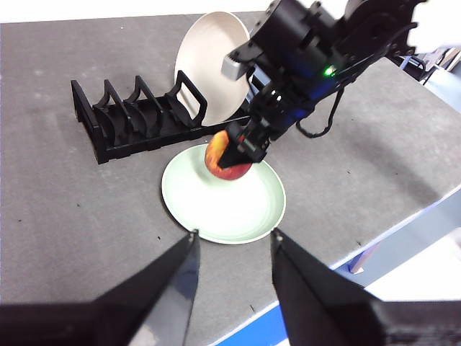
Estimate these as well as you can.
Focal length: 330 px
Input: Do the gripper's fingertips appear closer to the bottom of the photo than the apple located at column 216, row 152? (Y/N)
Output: Y
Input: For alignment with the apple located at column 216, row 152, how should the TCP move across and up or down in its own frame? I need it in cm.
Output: 3 centimetres to the left, 7 centimetres down
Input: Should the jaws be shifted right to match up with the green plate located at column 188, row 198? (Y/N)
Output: N
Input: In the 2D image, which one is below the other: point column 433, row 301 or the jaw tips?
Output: Point column 433, row 301
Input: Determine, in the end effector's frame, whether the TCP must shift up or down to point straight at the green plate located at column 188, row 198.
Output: Down
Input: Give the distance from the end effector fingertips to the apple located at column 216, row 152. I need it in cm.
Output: Approx. 35 centimetres
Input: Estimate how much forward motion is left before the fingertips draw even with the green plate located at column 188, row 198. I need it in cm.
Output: Approx. 35 centimetres
